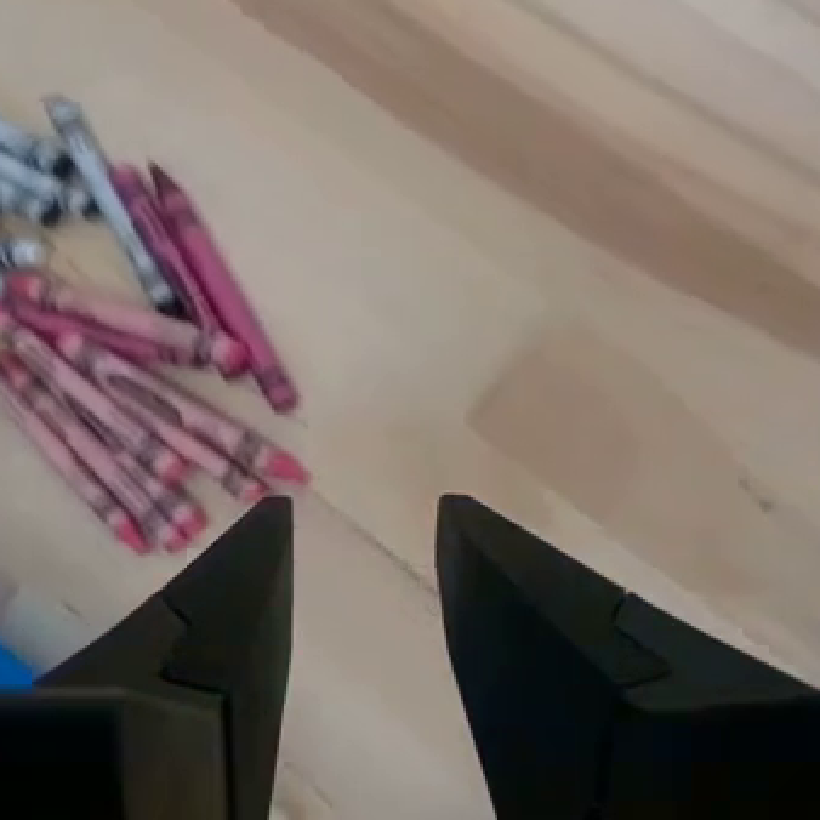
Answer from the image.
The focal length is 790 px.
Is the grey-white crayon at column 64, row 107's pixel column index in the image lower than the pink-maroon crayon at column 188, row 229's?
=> yes
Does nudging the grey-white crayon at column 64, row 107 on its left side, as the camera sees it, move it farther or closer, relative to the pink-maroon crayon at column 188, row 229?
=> closer
